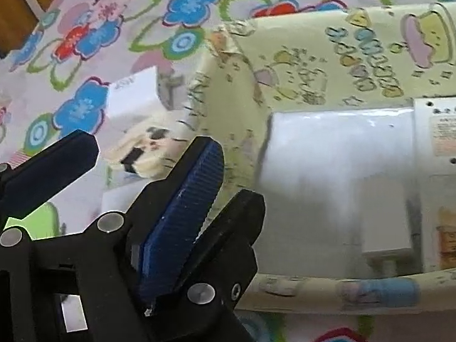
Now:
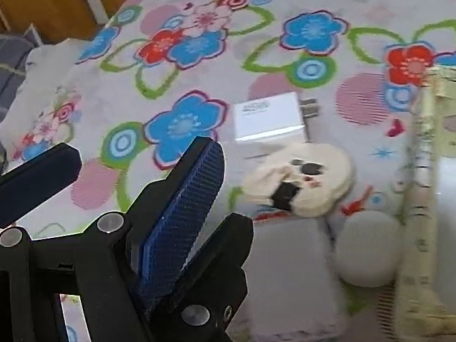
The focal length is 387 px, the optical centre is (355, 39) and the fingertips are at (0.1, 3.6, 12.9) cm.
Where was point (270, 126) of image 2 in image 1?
[133, 99]
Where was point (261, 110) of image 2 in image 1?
[128, 86]
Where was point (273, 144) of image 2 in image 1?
[139, 116]
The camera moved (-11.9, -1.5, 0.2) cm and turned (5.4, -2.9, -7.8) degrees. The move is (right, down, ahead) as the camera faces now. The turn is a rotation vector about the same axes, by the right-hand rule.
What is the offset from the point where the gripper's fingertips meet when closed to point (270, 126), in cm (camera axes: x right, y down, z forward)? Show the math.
Match in image 1: (133, 99)
Lens distortion: too large to triangulate
Depth by eye: about 29.8 cm
Right of the camera: about -6.8 cm
Down from the camera: about 6.9 cm
From the fingertips = (right, down, depth) - fingertips = (-6.8, 6.9, 29.8) - (0.1, 3.6, 12.9) = (-6.9, 3.3, 16.9) cm
Would the fingertips close on that exact spot? no
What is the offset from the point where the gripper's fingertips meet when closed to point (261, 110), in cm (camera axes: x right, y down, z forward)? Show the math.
Match in image 1: (128, 86)
Lens distortion: too large to triangulate
Depth by eye: about 31.1 cm
Right of the camera: about -7.7 cm
Down from the camera: about 5.9 cm
From the fingertips = (right, down, depth) - fingertips = (-7.7, 5.9, 31.1) - (0.1, 3.6, 12.9) = (-7.8, 2.3, 18.2) cm
Would the fingertips close on that exact spot? no
